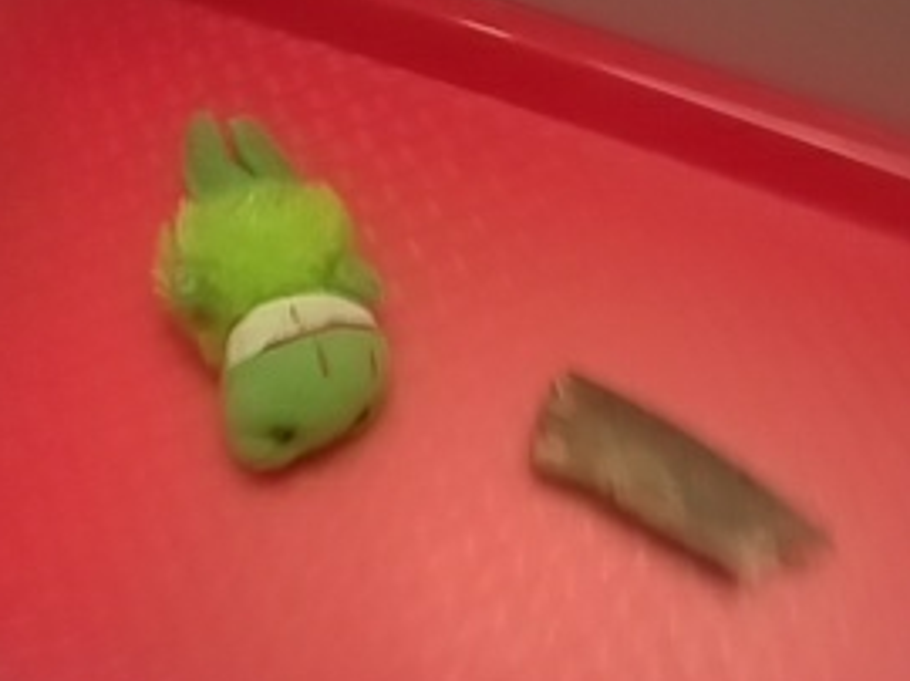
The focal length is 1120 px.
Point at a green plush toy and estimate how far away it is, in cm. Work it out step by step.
Location: (264, 281)
Edges: (192, 122), (340, 440)
Apparent size = √((340 − 192)² + (440 − 122)²) = 351 px
Physical size ≈ 7.8 cm
Distance from the camera = focal length × physical size / apparent size = 1120 × 7.8 / 351 = 24.9 cm
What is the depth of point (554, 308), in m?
0.260
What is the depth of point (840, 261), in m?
0.264
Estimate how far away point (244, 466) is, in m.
0.249
